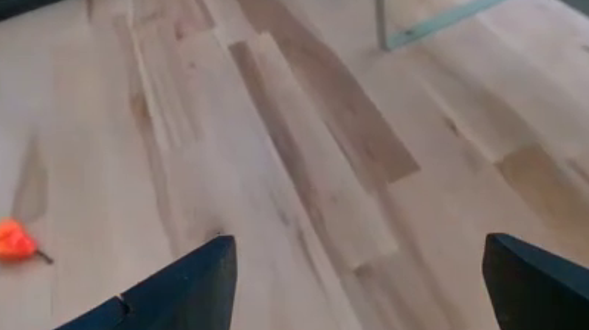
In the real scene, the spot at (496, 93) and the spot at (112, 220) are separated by 313 millimeters, point to point.
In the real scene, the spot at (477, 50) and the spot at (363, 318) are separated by 258 millimeters, point to point.
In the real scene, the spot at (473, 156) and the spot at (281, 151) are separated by 145 millimeters, point to point.
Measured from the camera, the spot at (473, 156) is 338 millimeters away.
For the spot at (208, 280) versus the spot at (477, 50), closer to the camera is the spot at (208, 280).
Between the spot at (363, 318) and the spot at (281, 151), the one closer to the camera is the spot at (363, 318).
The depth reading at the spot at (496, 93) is 372 millimeters.
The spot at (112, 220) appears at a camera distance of 368 millimeters.
